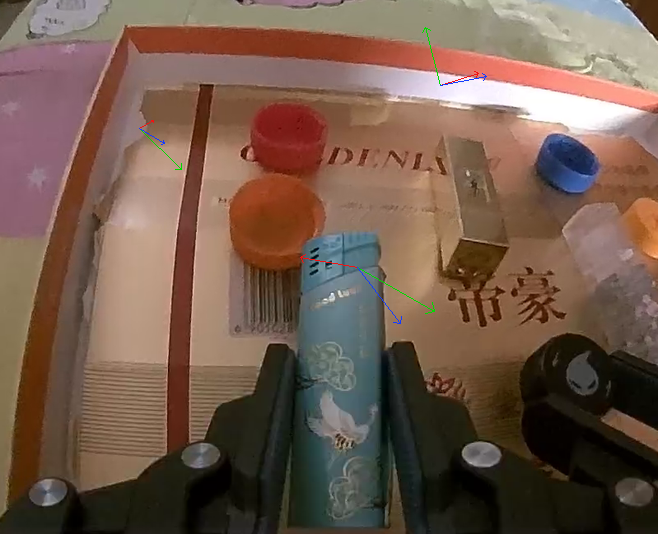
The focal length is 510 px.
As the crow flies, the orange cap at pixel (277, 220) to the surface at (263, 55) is 9.1 cm.
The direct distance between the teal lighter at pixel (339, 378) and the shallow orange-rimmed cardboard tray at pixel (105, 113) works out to 12.9 cm.
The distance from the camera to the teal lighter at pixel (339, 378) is 11.8 cm.
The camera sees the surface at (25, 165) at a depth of 17.5 cm.
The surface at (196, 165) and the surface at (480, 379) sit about 12.8 cm from each other.
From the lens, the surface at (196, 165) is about 18.6 cm away.
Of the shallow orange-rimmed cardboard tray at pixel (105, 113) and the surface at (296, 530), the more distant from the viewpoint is the shallow orange-rimmed cardboard tray at pixel (105, 113).
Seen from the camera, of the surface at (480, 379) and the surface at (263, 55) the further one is the surface at (263, 55).
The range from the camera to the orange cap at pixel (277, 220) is 15.8 cm.
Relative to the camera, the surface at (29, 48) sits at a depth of 21.7 cm.
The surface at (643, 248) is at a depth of 19.8 cm.
